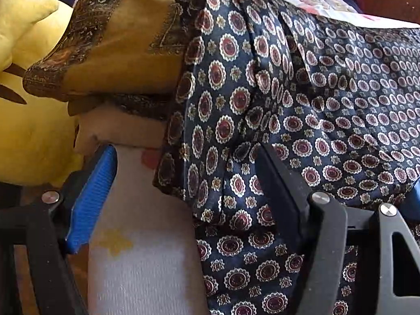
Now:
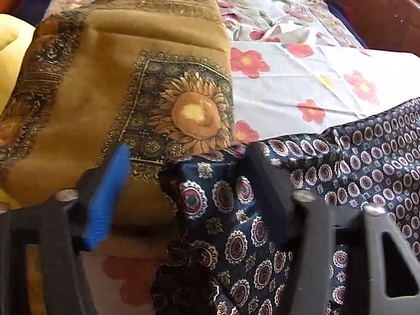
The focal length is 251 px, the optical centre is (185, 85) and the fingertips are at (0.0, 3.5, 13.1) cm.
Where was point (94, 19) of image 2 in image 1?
out of view
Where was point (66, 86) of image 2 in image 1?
[115, 18]
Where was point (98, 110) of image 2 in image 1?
[142, 29]
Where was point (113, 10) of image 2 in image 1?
out of view
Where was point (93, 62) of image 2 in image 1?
[136, 2]
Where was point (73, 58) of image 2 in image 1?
[119, 1]
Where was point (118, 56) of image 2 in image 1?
out of view
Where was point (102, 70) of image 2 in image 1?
[143, 6]
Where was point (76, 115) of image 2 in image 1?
[123, 34]
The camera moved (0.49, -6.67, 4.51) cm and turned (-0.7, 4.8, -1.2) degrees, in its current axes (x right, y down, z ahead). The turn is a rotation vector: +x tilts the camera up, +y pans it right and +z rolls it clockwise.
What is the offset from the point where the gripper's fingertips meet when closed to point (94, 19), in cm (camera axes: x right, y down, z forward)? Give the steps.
In image 1: out of view, so can't triangulate
Estimated depth: about 19.8 cm
Right of the camera: about -7.8 cm
Down from the camera: about -5.6 cm
From the fingertips = (right, down, depth) - fingertips = (-7.8, -5.6, 19.8) - (0.0, 3.5, 13.1) = (-7.8, -9.1, 6.7) cm
If I closed now, would that point be between the fingertips? no
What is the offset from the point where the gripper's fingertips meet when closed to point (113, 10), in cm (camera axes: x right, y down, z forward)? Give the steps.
In image 1: out of view, so can't triangulate
Estimated depth: about 21.3 cm
Right of the camera: about -6.5 cm
Down from the camera: about -6.8 cm
From the fingertips = (right, down, depth) - fingertips = (-6.5, -6.8, 21.3) - (0.0, 3.5, 13.1) = (-6.5, -10.3, 8.2) cm
If I closed now, would that point be between the fingertips? no
